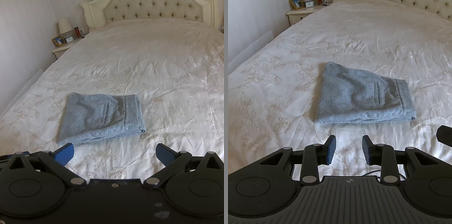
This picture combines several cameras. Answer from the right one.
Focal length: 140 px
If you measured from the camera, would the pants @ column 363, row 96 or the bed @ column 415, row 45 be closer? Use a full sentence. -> Of the two, the pants @ column 363, row 96 and the bed @ column 415, row 45, the one nearest the camera is the pants.
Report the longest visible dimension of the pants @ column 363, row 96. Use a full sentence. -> At full length, the pants @ column 363, row 96 measure close to 28.5 centimetres.
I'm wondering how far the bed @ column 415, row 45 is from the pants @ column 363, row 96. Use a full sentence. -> Measured point to point, the pants @ column 363, row 96 and the bed @ column 415, row 45 are 54.6 centimetres apart.
